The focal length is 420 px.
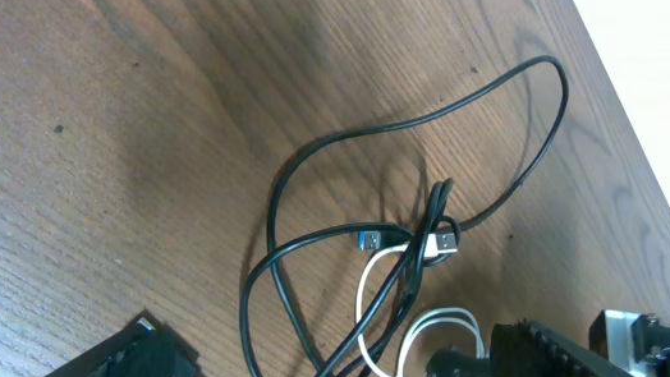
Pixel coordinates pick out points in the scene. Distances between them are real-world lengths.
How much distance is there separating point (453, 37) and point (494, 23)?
0.185ft

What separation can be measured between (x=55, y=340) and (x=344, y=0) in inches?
9.50

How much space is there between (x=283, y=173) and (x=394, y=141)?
0.294ft

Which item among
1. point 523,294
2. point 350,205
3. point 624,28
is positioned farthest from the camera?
point 624,28

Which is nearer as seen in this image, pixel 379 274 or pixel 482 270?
pixel 379 274

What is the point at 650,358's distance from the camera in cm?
21.4

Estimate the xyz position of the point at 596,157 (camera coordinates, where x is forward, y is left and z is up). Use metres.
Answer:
(0.453, -0.286, 0.033)

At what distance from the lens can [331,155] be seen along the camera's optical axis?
0.847ft

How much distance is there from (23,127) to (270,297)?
0.467 feet

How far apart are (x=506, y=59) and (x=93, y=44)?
31.4 cm

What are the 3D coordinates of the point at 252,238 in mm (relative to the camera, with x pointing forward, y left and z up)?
(228, 46, -28)

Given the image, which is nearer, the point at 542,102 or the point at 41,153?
the point at 41,153

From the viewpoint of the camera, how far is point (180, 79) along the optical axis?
0.682 ft

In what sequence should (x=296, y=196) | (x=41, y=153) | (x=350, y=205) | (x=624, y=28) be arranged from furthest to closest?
(x=624, y=28) > (x=350, y=205) > (x=296, y=196) > (x=41, y=153)

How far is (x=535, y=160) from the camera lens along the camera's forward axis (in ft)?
1.245

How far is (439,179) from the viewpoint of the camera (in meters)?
0.313

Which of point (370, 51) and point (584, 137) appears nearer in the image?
point (370, 51)

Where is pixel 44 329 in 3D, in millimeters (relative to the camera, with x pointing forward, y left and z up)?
(174, 125, -61)

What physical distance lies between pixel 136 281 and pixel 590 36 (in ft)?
1.611

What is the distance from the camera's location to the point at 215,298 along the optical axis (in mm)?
217

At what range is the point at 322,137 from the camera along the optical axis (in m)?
0.254

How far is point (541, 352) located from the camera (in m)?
0.079

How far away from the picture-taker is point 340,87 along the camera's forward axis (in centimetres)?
26.2
